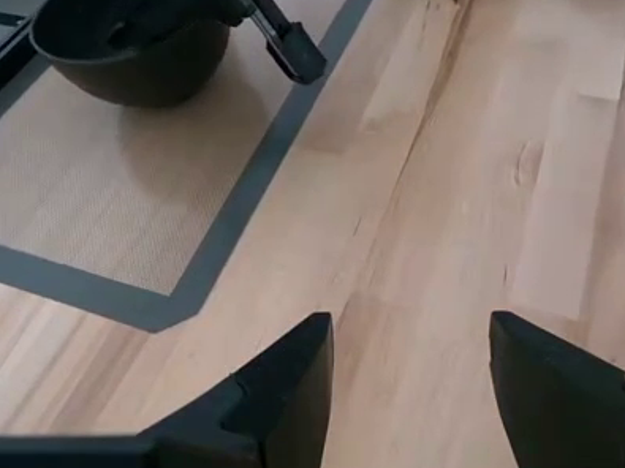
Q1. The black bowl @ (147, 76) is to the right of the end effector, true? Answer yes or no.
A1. No

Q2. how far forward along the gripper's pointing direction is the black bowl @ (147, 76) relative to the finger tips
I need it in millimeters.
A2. 281 mm

